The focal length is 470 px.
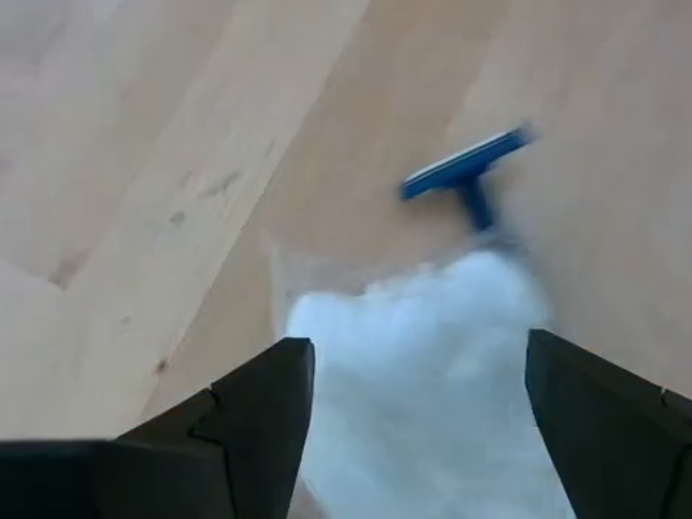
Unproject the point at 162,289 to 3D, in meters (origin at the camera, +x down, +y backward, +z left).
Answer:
(0.009, -0.152, 0.058)

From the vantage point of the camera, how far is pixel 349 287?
0.142m

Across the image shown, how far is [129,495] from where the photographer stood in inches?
1.59

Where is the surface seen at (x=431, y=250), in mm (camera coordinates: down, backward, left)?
(-3, -140, -26)

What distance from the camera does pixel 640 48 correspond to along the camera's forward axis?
145 mm

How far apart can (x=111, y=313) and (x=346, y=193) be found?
0.084 m

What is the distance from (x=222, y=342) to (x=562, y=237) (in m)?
0.107

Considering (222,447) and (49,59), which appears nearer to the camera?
(222,447)

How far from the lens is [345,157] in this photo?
0.152m

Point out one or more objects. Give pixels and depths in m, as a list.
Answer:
- white plastic packet [430,359]: 0.123 m
- blue comb [464,165]: 0.139 m

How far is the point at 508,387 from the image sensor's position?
119 mm

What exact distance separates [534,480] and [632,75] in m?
0.126

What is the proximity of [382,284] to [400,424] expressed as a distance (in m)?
0.040

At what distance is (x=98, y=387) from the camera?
0.147 meters

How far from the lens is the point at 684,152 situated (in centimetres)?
13.5

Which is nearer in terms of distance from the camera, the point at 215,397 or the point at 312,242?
the point at 215,397

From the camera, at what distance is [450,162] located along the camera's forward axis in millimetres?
142

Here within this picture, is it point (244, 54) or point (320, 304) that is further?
point (244, 54)
